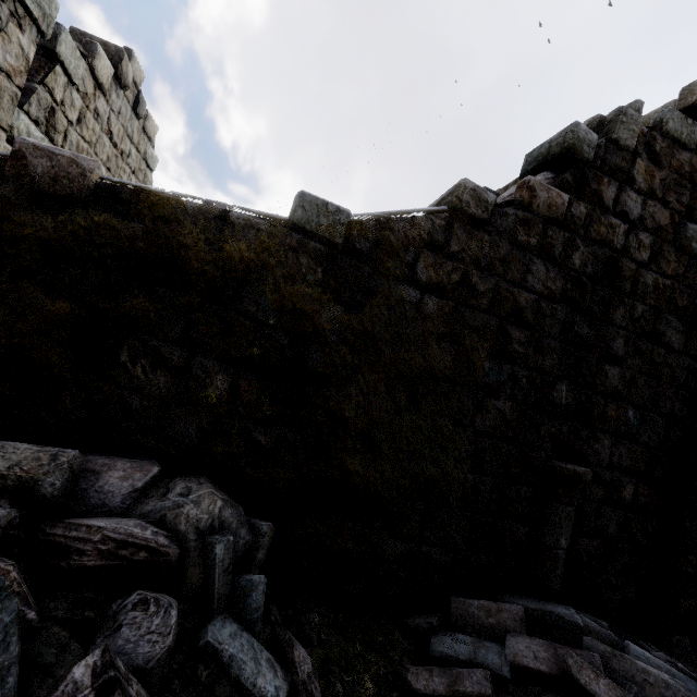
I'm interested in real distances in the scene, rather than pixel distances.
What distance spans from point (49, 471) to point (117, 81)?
6.41 metres

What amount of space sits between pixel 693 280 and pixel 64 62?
8.32m

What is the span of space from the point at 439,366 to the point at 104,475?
2.99 metres

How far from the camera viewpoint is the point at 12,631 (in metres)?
1.43

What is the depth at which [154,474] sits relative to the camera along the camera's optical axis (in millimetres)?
2633

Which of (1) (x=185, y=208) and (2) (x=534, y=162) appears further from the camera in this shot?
(2) (x=534, y=162)

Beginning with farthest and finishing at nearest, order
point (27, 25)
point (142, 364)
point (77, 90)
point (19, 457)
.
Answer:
point (77, 90), point (27, 25), point (142, 364), point (19, 457)

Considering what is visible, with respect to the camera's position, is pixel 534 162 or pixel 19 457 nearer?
pixel 19 457

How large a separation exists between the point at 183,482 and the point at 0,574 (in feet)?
4.01

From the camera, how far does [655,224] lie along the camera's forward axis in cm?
430

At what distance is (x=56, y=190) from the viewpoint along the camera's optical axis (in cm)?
267

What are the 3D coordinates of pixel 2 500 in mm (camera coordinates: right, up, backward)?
(-1884, -828, -1898)

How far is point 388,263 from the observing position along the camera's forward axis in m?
3.46

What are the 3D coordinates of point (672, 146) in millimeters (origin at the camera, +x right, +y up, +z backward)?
(4024, 2509, -4328)

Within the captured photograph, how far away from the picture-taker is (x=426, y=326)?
3.56m

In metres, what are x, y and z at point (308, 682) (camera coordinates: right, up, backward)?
(-0.25, -2.12, -2.21)

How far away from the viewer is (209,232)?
3045 millimetres

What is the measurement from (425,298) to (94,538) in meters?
3.16

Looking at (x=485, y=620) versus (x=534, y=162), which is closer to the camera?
(x=485, y=620)

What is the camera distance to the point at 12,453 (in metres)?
2.11

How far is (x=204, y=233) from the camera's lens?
303 cm

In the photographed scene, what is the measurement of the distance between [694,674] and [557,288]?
157 inches

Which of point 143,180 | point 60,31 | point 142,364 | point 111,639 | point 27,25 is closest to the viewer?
point 111,639
